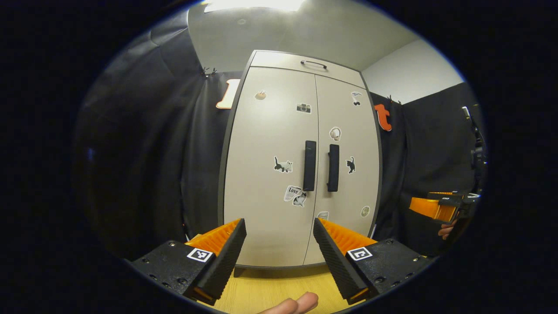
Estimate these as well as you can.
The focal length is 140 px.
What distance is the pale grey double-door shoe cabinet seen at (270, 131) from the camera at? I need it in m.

0.370 m

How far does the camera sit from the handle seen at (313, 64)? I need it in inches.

17.4 in

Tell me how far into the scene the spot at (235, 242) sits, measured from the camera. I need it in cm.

10.1 cm

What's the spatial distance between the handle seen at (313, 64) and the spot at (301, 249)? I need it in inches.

30.6 in

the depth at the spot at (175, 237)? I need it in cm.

53.3 cm

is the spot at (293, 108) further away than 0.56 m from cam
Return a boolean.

false

